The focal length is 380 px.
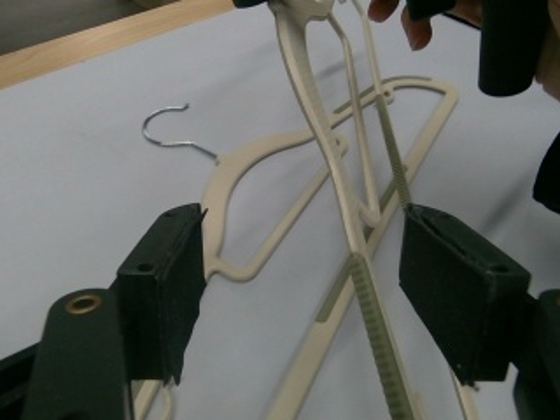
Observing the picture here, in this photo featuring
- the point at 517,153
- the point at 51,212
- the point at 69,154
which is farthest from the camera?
the point at 517,153

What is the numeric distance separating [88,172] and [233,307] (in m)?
0.147

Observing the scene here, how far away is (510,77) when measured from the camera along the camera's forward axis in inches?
7.40

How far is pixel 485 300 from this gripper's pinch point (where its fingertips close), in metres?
0.055

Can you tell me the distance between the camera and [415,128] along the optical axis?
33.3 cm

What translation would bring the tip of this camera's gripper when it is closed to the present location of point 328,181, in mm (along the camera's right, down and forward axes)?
(31, -29, 169)

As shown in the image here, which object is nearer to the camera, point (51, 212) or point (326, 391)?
point (326, 391)

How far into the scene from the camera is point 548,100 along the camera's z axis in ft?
1.254

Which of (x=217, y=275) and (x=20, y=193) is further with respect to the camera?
(x=20, y=193)

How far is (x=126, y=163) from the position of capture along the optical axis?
27.4 cm

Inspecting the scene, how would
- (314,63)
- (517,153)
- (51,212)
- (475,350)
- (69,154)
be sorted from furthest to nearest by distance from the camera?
1. (314,63)
2. (517,153)
3. (69,154)
4. (51,212)
5. (475,350)

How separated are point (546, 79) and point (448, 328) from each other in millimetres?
170

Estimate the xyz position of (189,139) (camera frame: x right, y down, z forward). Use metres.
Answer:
(-0.071, -0.056, 0.297)

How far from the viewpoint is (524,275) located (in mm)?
71

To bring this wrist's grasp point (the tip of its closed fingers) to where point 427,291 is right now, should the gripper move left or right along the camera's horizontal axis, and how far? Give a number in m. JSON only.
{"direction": "right", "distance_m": 0.030}

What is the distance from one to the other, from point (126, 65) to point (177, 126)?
0.348 feet

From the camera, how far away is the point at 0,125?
28.7cm

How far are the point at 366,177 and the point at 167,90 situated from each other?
0.191m

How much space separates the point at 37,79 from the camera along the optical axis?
0.327 meters

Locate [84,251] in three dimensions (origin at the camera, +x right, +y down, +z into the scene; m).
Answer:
(-0.119, 0.025, 0.225)

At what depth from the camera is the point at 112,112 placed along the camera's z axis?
1.012ft

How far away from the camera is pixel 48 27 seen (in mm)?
1553

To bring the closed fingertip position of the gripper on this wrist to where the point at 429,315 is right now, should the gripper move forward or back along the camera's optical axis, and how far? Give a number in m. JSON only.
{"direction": "back", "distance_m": 0.024}

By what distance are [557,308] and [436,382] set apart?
15.2 cm

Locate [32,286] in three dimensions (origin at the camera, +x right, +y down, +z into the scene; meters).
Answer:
(-0.140, 0.043, 0.207)

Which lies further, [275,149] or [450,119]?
[450,119]
